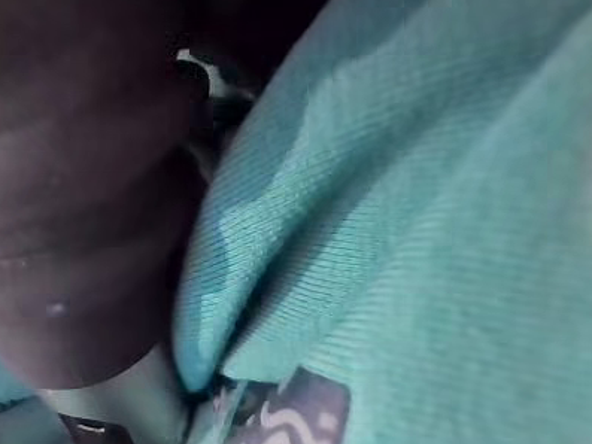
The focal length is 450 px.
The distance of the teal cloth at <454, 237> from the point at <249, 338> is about 31 millimetres.
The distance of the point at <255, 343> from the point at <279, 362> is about 4 millimetres.
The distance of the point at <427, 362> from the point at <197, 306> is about 32 millimetres.
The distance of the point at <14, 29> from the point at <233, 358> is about 47 millimetres.
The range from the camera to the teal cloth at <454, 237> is 44 millimetres.
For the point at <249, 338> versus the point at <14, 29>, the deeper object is the point at <249, 338>.
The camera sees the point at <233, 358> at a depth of 64 millimetres.
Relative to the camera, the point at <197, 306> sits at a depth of 62 millimetres.
